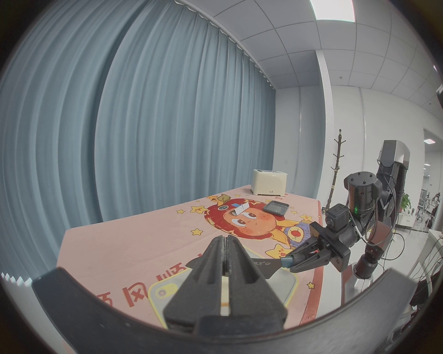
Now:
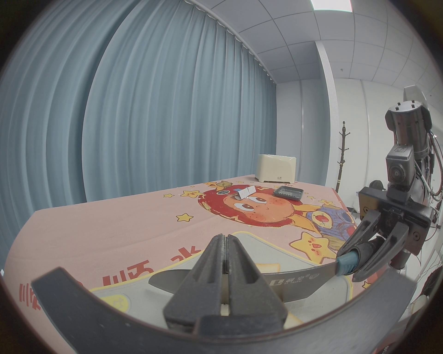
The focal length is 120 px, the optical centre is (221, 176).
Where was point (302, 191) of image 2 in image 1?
[288, 205]
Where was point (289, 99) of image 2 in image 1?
[288, 105]
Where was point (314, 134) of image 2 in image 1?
[310, 140]
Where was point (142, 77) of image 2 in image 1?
[148, 93]
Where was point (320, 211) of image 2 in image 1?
[296, 226]
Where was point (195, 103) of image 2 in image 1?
[197, 115]
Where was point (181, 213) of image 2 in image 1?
[194, 228]
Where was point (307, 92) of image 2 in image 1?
[306, 98]
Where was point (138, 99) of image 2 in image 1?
[144, 115]
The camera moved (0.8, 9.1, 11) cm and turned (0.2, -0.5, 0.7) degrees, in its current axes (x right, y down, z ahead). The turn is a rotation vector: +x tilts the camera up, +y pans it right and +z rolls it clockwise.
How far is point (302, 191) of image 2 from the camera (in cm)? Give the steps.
In image 1: (288, 205)
Lens distortion: too large to triangulate
Depth ≈ 45.8 cm
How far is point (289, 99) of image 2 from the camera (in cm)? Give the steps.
In image 1: (288, 105)
Lens distortion: too large to triangulate
Depth ≈ 233.3 cm
